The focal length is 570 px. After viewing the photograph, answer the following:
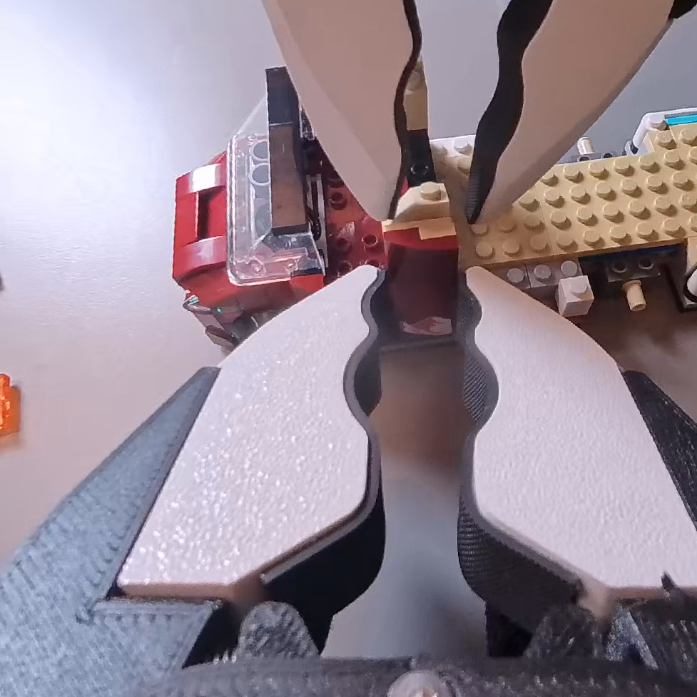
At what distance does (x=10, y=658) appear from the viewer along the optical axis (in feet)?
0.210

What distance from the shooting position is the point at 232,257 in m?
0.150

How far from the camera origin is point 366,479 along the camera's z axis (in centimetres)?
7.7

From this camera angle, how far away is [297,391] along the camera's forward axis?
93mm

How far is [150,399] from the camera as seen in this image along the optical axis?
18.3 centimetres

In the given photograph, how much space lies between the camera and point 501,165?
0.357 ft
